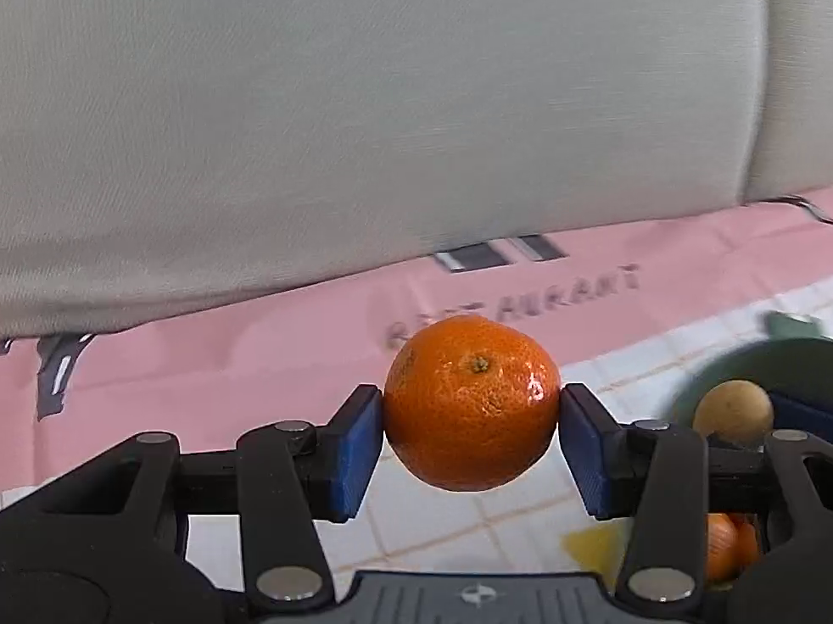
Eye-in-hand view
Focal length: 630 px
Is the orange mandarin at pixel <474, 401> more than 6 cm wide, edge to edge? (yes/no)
no
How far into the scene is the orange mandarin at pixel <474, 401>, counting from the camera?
13.4 cm
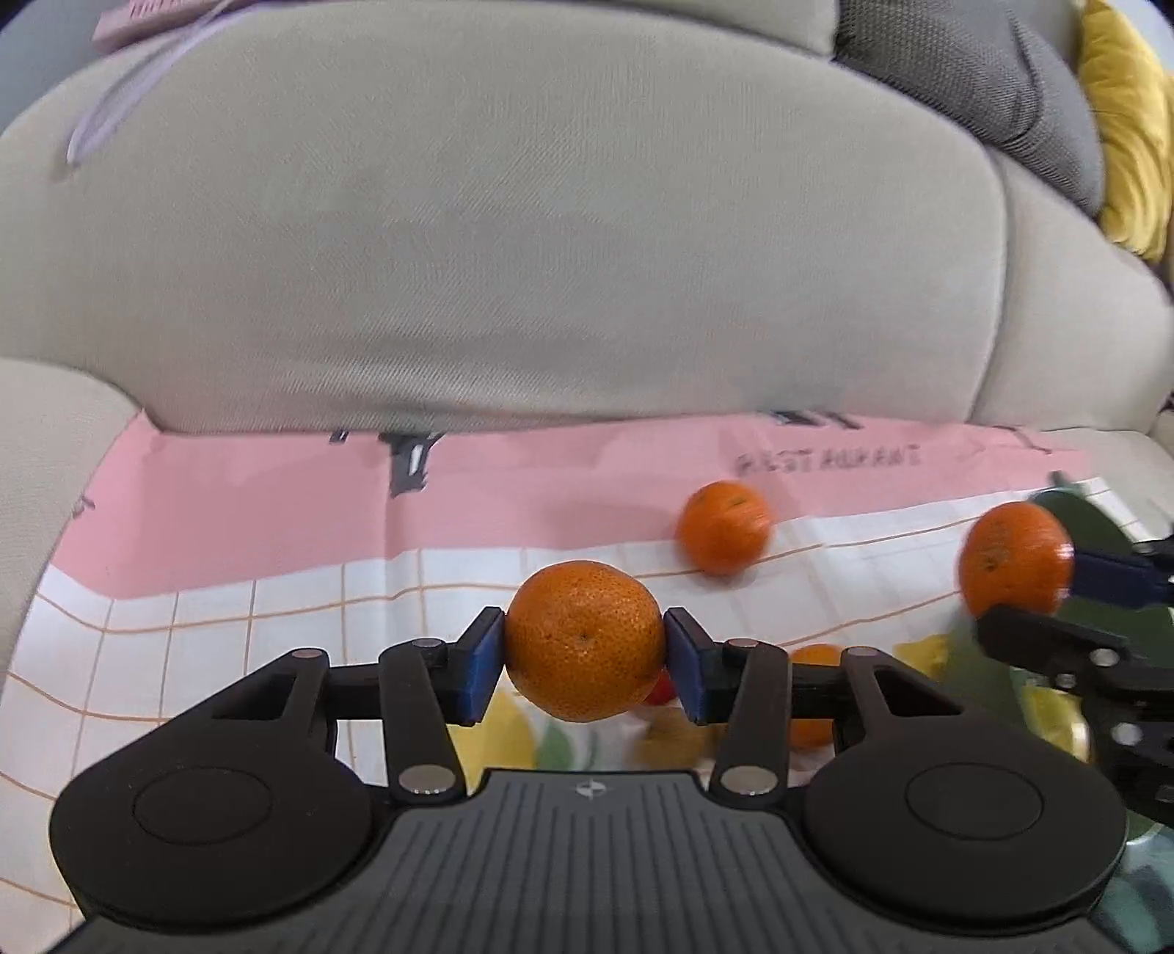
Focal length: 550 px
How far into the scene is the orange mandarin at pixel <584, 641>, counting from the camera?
12.2 cm
